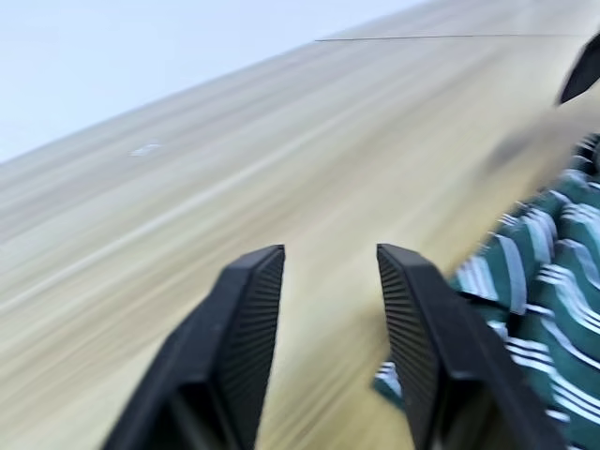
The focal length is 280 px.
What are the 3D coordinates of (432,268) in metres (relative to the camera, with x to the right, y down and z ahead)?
(0.032, 0.007, 0.073)

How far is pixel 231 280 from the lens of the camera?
0.230 ft

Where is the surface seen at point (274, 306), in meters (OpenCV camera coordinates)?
(-0.010, 0.020, 0.085)

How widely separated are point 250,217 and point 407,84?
12.14 inches

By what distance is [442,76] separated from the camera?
1.299 ft

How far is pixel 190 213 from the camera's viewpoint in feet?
0.87

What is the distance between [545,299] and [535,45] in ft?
1.63

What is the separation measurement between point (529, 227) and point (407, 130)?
7.28 inches

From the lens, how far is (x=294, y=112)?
39.1 centimetres

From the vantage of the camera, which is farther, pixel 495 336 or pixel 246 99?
pixel 246 99

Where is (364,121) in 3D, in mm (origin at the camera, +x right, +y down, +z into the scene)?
(66, -141, 337)

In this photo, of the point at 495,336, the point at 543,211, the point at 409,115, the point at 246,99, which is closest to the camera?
the point at 495,336

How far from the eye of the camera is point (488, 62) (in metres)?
0.41

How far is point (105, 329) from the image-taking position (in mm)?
186

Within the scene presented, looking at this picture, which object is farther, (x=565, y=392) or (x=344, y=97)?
(x=344, y=97)

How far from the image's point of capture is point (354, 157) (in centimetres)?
28.6

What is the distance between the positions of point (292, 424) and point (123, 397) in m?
0.10

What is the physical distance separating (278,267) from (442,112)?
317 millimetres

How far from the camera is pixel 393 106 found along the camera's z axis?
35.3cm

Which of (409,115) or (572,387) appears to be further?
(409,115)

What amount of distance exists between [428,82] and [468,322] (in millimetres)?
421

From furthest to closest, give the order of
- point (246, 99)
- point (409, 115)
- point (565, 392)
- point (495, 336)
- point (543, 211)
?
point (246, 99) > point (409, 115) > point (543, 211) > point (565, 392) > point (495, 336)

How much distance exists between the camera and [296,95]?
0.44 meters
